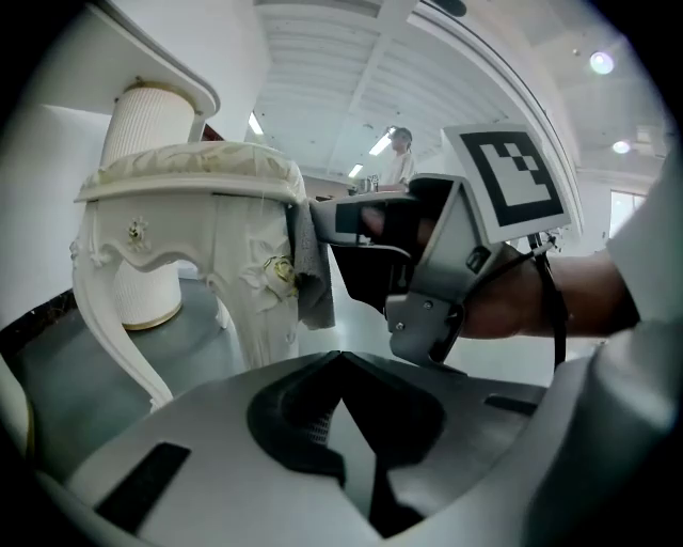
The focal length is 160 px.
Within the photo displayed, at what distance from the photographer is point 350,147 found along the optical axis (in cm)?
362.8

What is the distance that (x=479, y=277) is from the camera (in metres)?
0.07

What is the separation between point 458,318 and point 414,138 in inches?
161.30

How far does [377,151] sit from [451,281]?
3988 millimetres

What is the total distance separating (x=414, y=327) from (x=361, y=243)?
7.2cm

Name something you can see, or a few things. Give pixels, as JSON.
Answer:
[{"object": "cloth", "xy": [310, 266]}]

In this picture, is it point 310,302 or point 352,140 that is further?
point 352,140

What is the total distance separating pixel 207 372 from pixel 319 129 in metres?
4.44

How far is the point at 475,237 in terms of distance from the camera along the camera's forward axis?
7.1cm

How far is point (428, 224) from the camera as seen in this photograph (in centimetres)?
9.6

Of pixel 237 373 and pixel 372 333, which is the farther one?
pixel 372 333

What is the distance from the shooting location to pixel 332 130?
2.95 m

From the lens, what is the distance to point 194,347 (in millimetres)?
348

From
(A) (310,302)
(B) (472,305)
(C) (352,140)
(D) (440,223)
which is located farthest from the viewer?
(C) (352,140)

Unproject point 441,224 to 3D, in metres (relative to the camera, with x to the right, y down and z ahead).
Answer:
(0.056, -0.027, 0.079)

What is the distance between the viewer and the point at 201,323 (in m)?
0.45

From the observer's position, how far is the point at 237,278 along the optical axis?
0.11 m

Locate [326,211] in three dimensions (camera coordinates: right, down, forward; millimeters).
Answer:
(-10, -49, 119)
